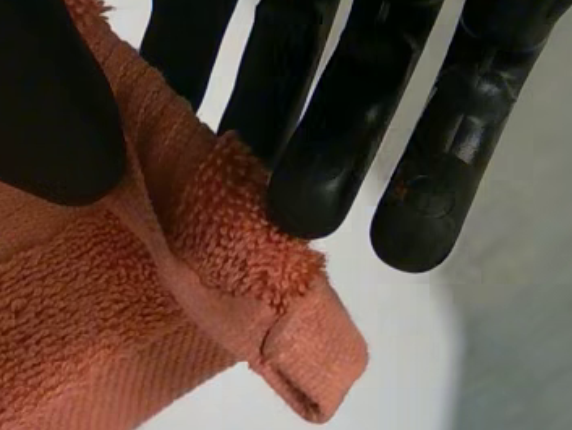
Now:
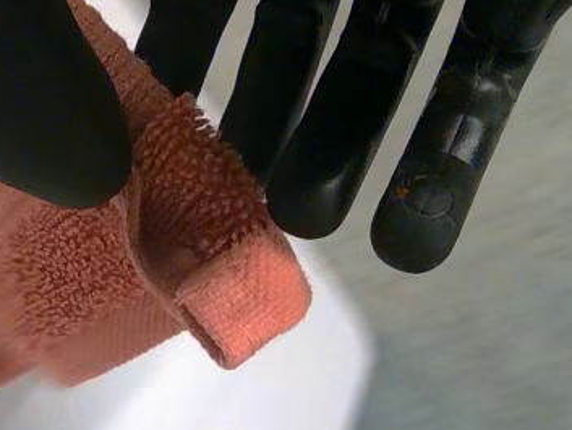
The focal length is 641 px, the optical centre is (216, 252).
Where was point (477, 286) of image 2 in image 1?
out of view
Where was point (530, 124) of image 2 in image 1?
out of view
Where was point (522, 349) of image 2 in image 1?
out of view
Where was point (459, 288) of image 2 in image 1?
out of view
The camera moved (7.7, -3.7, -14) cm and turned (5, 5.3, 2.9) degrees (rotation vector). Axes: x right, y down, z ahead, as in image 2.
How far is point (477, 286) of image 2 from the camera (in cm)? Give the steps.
Match in image 1: out of view, so can't triangulate
Depth by eye: about 66.5 cm
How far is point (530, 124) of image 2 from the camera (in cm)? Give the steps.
Match in image 1: out of view, so can't triangulate
Depth by eye: about 59.2 cm
